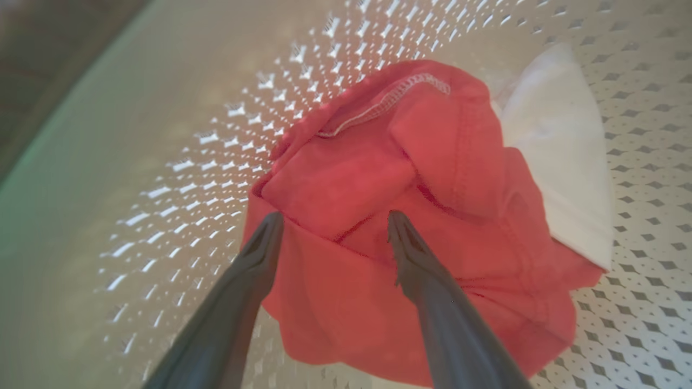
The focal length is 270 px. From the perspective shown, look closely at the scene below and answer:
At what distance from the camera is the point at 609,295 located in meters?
0.161

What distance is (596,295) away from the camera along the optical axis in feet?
0.547

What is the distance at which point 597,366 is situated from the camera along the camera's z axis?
14.4cm
